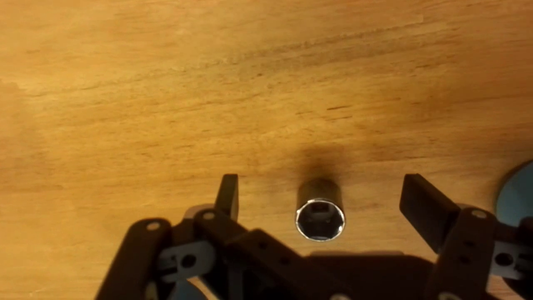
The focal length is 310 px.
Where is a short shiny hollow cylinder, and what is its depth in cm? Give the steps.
Pixel: (320, 218)
Edges: (320, 178), (320, 241)
Apparent span = 241 - 178 = 63 px
Physical span ~ 3.7 cm
Distance from the camera = focal length * physical span / apparent span = 310 * 3.7 / 63 = 18.2 cm
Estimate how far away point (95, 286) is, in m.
0.243
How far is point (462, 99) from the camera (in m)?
0.162
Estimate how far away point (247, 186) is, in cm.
19.6
